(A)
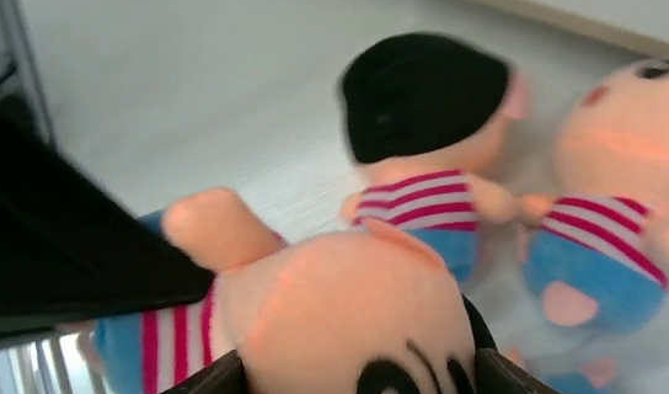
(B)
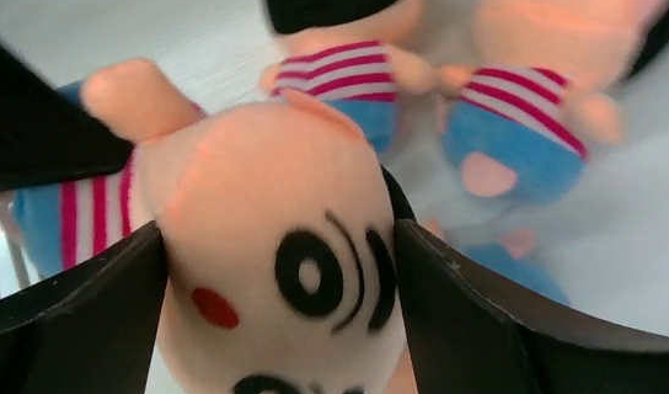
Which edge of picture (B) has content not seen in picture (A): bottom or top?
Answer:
Bottom.
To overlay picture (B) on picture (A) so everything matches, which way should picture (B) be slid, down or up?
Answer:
Down.
